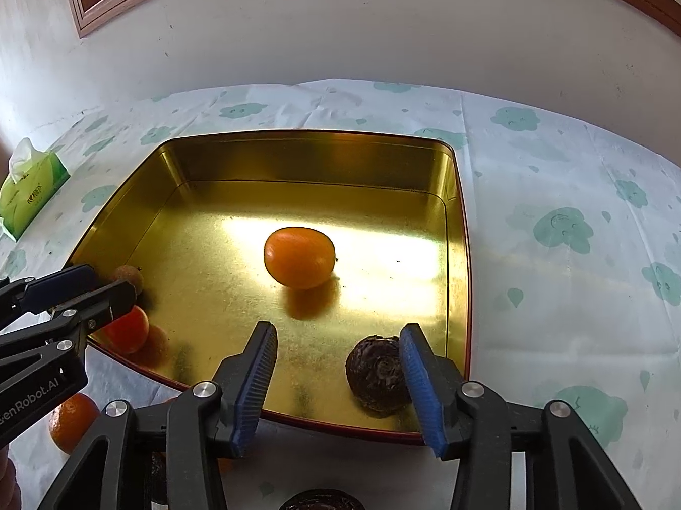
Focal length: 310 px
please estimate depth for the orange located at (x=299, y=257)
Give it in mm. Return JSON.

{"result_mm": 164}

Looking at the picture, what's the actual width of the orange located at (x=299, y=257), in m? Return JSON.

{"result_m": 0.041}

